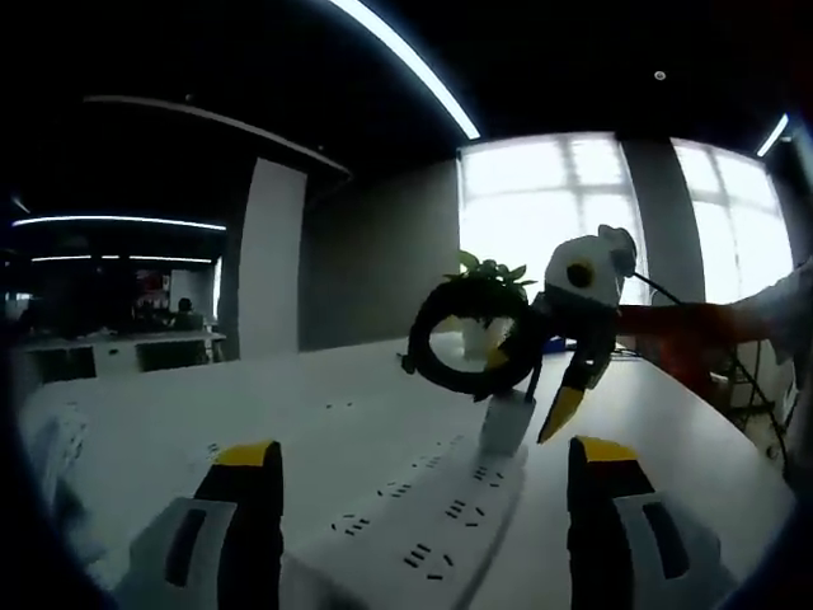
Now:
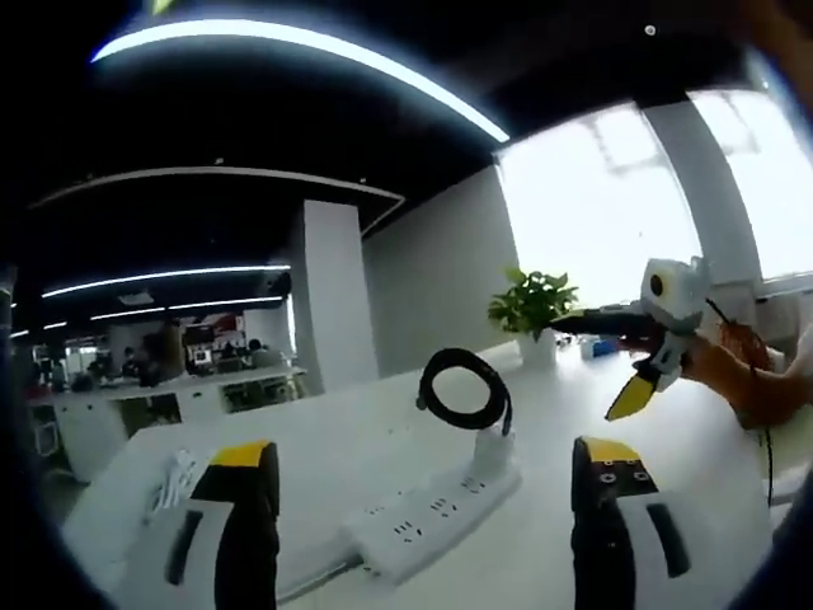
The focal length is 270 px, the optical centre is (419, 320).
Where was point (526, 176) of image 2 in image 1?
[486, 176]
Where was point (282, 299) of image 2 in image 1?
[211, 262]
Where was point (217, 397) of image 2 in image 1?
[134, 355]
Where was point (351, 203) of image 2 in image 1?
[302, 170]
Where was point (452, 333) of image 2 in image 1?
[383, 317]
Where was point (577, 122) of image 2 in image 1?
[551, 137]
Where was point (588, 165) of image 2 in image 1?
[552, 179]
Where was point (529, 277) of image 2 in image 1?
[482, 264]
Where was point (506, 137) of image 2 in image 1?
[476, 135]
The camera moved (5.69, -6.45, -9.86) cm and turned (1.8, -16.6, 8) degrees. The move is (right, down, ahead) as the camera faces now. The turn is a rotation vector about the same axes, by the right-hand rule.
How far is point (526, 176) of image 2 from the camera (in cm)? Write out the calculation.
Match in image 1: (486, 176)
Lens distortion: too large to triangulate
Estimated depth ≈ 218.2 cm
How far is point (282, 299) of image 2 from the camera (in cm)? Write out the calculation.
Match in image 1: (211, 262)
Lens distortion: too large to triangulate
Estimated depth ≈ 509.0 cm
